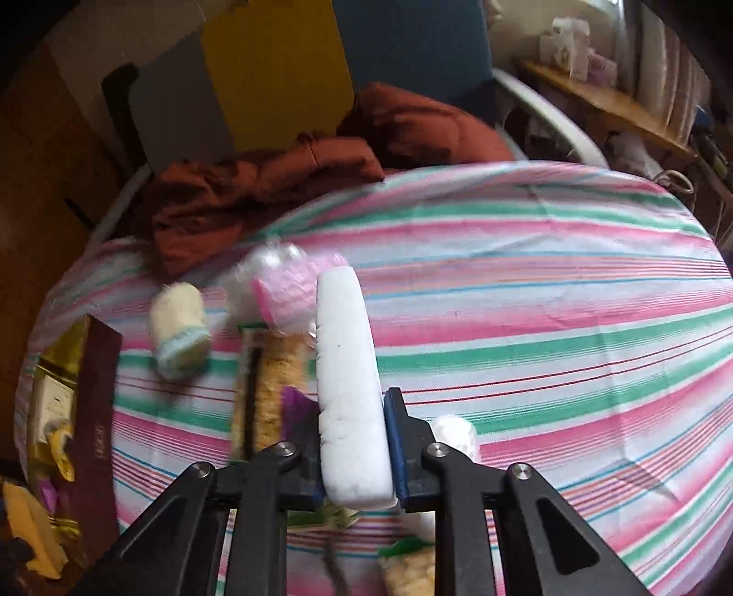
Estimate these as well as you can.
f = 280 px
Need the closer of point <399, 147> and point <441, 322> to the camera.

Point <441, 322>, it seems.

From where the camera sits, does point <528, 476> lie nearer than point <298, 243>? Answer yes or no.

Yes

From the camera's point of view, is point <420, 460> more than 10 centimeters away? Answer yes or no.

No

the depth at point <355, 415>? In centimeters, please.

Looks like 8.7 centimeters.

Estimate how far from the lens point <185, 361> is. In centimeters, please.

It's 18.9 centimeters away.

